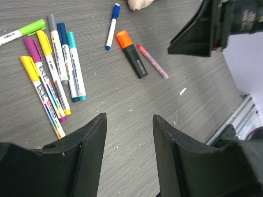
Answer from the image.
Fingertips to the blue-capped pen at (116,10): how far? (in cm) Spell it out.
Twenty-eight centimetres.
